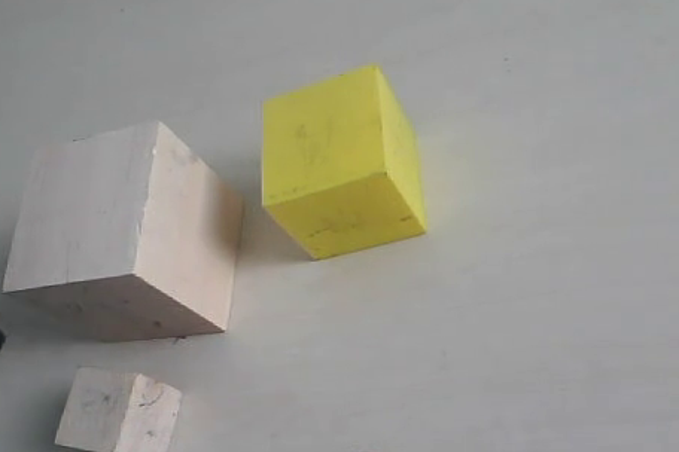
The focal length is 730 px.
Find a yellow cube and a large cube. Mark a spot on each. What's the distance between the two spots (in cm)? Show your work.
Yellow cube: pixel (340, 146), depth ~ 32.6 cm
Large cube: pixel (128, 225), depth ~ 33.2 cm
Gap in the image plane ~ 10.1 cm
Depth gap = 33.2 - 32.6 = 0.6 cm
Straight-line distance = sqrt(gap in the image plane**2 + depth gap**2) = sqrt(10.1**2 + 0.6**2) = 10.1 cm
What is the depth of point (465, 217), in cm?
35.7
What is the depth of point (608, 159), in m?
0.34
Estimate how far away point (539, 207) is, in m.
0.34
